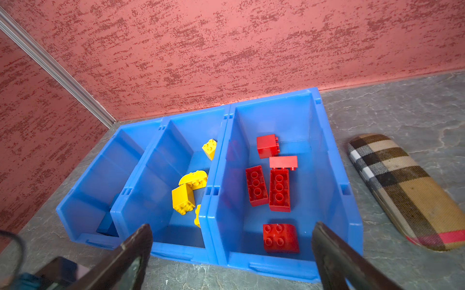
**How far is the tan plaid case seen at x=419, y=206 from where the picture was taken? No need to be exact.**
196 mm.

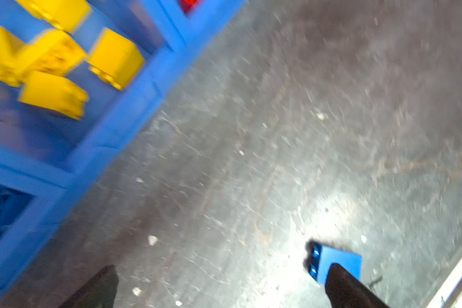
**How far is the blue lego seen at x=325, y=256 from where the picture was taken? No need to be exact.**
200 mm.

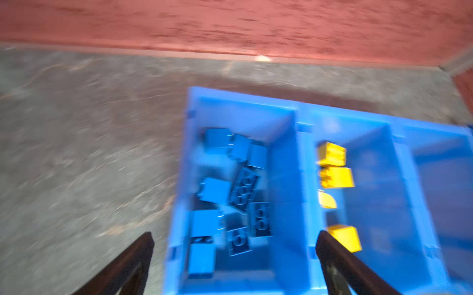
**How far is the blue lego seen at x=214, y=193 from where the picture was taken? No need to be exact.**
251 mm.

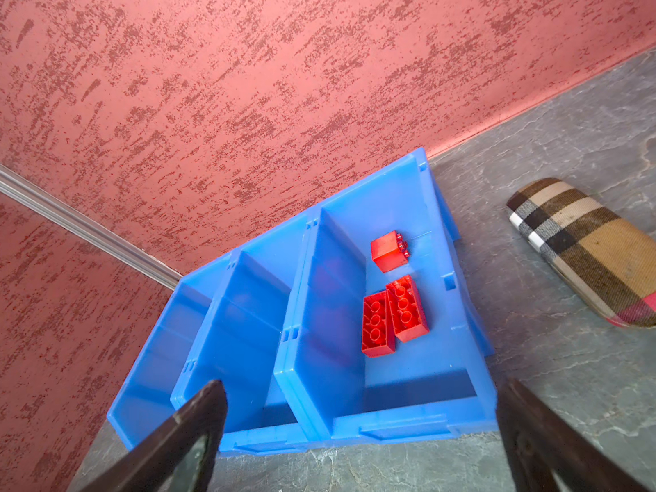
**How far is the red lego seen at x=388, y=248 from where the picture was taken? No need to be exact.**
356 mm.

